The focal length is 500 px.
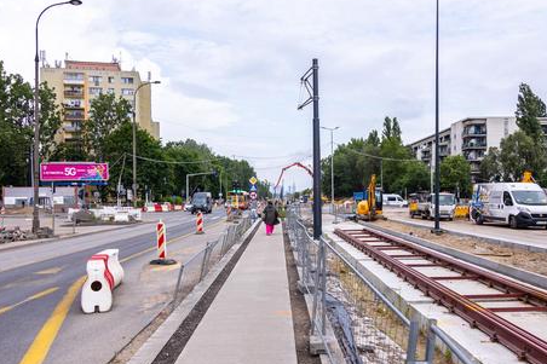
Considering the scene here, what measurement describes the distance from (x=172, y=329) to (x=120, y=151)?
75.6 m

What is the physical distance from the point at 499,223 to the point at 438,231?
7447 millimetres

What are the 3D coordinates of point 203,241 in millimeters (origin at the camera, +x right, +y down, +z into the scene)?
(-2850, 2474, 20826)

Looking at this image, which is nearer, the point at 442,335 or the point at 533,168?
the point at 442,335

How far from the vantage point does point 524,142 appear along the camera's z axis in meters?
62.7

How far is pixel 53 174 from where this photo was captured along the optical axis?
55318 millimetres

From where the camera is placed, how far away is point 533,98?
2702 inches

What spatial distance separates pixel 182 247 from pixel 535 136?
208 feet

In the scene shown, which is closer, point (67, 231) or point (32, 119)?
point (67, 231)

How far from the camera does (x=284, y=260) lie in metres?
13.9

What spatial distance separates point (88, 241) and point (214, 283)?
13.7m

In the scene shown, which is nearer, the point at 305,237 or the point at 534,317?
the point at 534,317

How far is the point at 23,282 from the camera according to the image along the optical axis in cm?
1112

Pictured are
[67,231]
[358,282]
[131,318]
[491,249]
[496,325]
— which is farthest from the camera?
[67,231]

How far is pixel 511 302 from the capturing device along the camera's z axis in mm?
8590

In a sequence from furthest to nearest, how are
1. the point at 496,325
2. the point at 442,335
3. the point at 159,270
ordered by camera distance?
the point at 159,270 > the point at 496,325 > the point at 442,335

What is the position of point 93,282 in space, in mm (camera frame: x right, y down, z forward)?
(-2884, 1629, 8181)

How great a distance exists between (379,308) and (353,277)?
61.9 inches

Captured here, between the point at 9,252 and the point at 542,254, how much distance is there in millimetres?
18118

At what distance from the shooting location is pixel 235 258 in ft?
48.3

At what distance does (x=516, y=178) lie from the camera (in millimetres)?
64019

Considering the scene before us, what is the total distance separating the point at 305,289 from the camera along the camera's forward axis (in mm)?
9078

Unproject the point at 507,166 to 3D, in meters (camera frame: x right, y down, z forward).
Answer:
(30.20, -1.99, 63.43)
